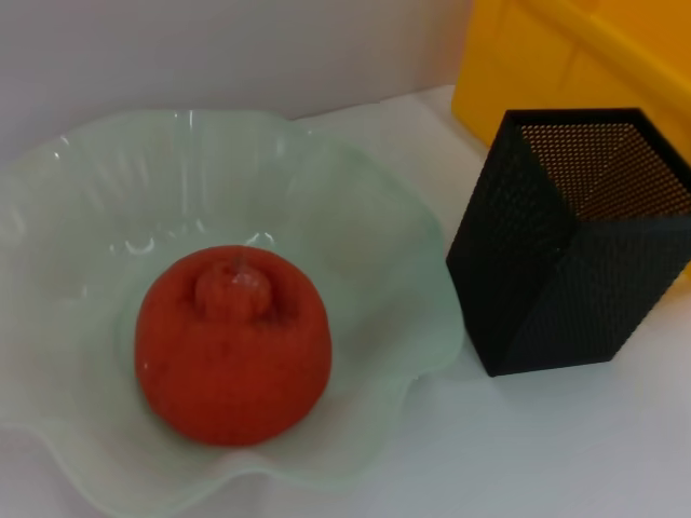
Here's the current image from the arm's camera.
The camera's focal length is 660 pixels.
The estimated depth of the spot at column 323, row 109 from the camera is 0.459 metres.
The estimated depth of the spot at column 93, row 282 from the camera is 0.318 metres.
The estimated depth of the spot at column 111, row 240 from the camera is 0.329 metres.
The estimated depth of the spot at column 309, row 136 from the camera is 0.349 metres.
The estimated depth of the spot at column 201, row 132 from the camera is 0.339 metres.
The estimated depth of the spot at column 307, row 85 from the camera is 0.437 metres.
